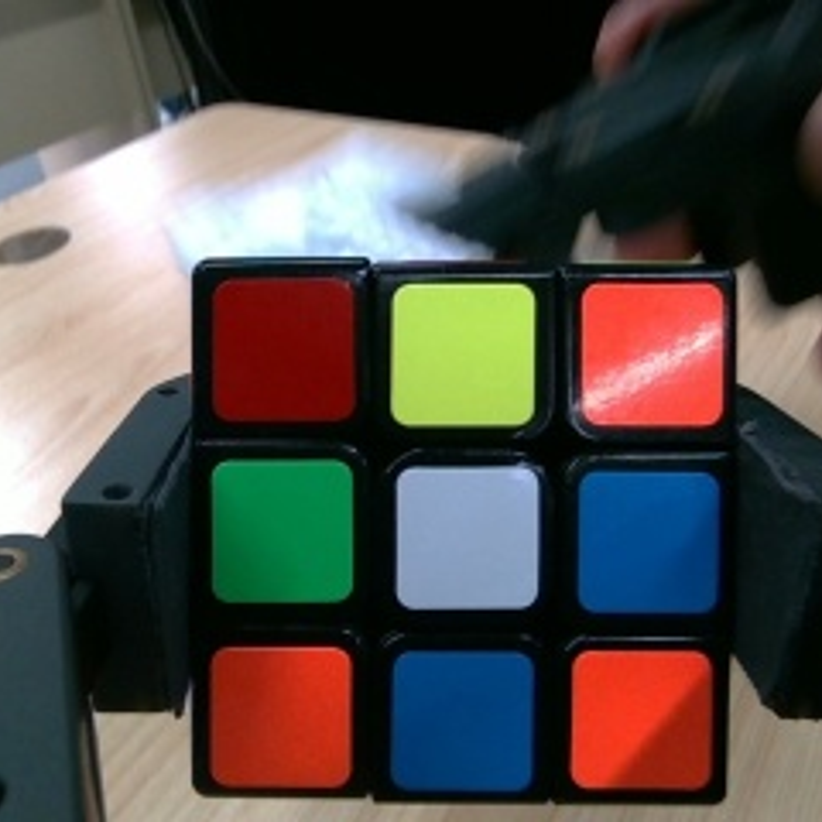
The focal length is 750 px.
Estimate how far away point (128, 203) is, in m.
0.48
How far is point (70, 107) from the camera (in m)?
1.70
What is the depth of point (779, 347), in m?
0.29
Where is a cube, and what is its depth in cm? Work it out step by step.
Pixel: (464, 529)
Edge pixels: (191, 525), (729, 536)
Apparent size = √((729 - 191)² + (536 - 525)²) = 538 px
Physical size ≈ 5.9 cm
Depth = focal length · physical size / apparent size = 750 · 5.9 / 538 = 8.2 cm
